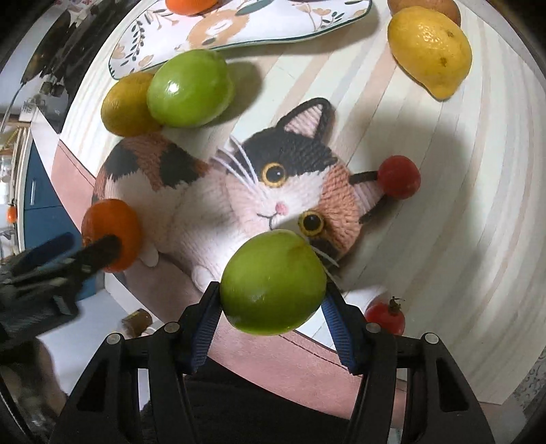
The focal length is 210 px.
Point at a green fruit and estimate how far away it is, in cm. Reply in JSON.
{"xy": [273, 281], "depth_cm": 8.9}
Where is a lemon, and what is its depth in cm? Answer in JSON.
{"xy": [126, 116], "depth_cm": 10.8}
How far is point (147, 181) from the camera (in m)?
0.157
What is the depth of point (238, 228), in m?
0.142
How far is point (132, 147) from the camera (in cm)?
15.7
